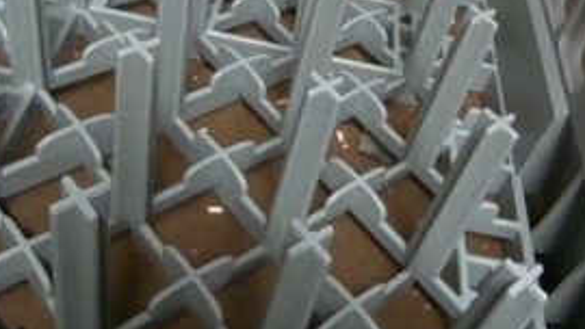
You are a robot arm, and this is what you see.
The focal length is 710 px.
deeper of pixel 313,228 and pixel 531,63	pixel 531,63
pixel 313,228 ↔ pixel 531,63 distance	0.128 m
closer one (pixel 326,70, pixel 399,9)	pixel 326,70
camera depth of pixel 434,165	0.289 m
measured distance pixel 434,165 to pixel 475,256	0.041 m
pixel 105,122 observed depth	0.259 m
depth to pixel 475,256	0.269 m
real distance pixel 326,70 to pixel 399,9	0.128 m
